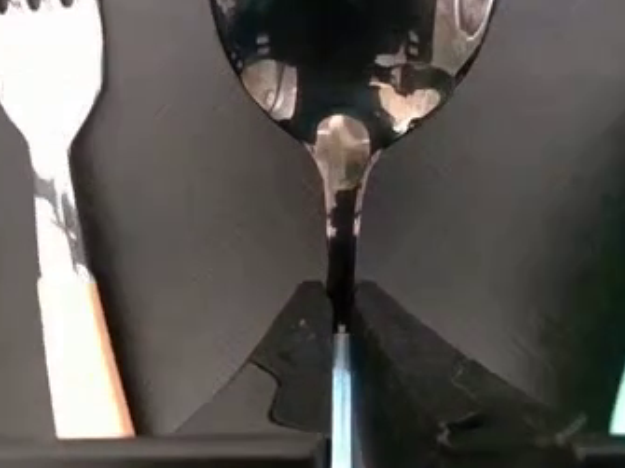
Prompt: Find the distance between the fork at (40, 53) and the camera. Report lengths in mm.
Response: 118 millimeters

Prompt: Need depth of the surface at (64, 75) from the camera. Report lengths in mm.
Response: 119 millimeters

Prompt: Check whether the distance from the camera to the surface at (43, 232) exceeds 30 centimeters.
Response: Nope

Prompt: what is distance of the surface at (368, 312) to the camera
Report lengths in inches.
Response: 3.5 inches

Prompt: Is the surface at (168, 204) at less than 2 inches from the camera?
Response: Nope

